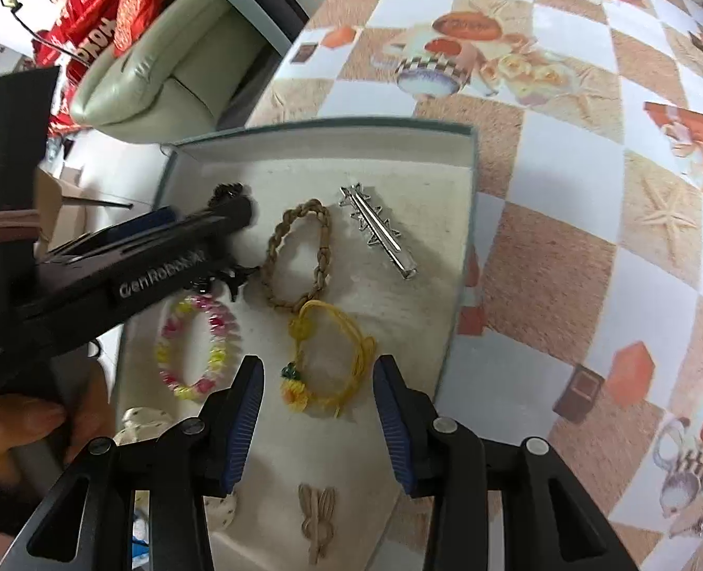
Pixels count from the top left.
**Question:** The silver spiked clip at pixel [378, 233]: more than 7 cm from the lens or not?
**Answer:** yep

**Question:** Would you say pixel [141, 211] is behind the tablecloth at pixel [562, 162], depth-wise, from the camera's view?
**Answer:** yep

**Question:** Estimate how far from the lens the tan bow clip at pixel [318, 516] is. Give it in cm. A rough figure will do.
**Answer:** 15 cm

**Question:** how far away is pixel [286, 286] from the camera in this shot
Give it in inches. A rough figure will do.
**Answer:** 7 in

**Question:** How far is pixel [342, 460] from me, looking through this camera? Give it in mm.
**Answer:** 154 mm

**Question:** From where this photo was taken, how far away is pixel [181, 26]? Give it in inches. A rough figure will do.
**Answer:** 21 in

